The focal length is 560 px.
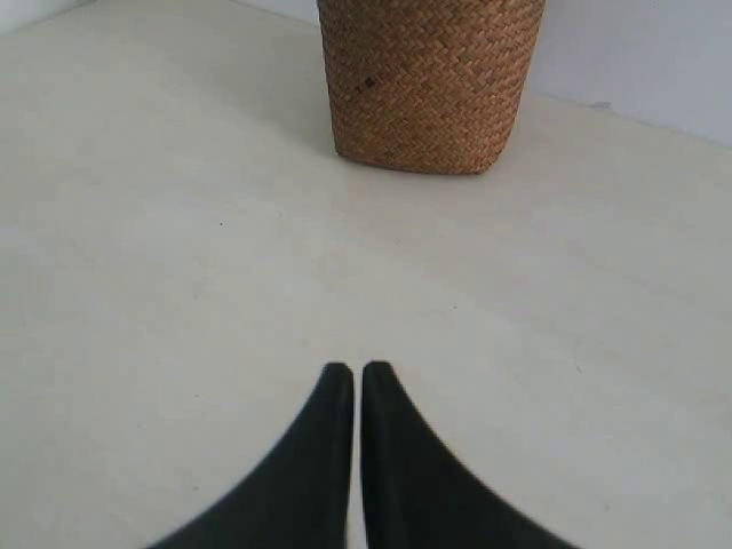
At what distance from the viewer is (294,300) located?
0.469m

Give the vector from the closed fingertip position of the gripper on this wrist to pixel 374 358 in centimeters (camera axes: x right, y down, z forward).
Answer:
(0.9, 4.9, 30.3)

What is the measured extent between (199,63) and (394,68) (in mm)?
411

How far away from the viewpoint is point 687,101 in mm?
588

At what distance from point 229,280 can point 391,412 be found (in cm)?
41.3

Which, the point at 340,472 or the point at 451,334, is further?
the point at 451,334

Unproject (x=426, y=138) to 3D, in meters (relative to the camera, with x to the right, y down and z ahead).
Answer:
(0.060, -0.107, 0.544)

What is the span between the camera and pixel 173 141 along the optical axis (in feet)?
2.145

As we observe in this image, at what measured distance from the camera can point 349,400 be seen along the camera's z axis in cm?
9.9

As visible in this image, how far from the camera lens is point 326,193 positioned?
571 millimetres

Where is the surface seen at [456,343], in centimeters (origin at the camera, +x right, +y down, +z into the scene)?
(7.1, 7.1, 42.8)

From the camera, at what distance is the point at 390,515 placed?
6.6 centimetres

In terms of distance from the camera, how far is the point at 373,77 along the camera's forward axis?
20.11 inches

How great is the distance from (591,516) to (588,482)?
0.068 feet

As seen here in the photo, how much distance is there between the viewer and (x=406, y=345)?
430mm

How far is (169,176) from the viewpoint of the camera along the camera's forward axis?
0.603m

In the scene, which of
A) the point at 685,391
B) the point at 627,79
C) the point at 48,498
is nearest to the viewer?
the point at 48,498

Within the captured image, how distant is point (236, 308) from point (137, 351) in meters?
0.080

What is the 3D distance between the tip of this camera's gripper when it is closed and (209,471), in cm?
28.7

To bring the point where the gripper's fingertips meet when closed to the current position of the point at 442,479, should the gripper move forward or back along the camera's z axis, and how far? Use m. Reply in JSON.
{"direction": "back", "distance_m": 0.045}

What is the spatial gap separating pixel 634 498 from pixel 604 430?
0.145 feet

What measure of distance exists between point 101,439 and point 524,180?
43.6 cm

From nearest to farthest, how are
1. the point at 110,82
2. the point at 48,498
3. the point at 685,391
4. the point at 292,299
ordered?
the point at 48,498 → the point at 685,391 → the point at 292,299 → the point at 110,82

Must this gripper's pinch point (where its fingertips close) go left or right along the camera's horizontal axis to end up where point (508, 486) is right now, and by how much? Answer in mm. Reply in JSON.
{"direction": "right", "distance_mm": 89}

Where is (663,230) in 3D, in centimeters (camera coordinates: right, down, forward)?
(26.9, -1.8, 51.0)

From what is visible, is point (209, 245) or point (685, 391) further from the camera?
point (209, 245)

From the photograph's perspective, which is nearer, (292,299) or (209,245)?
(292,299)
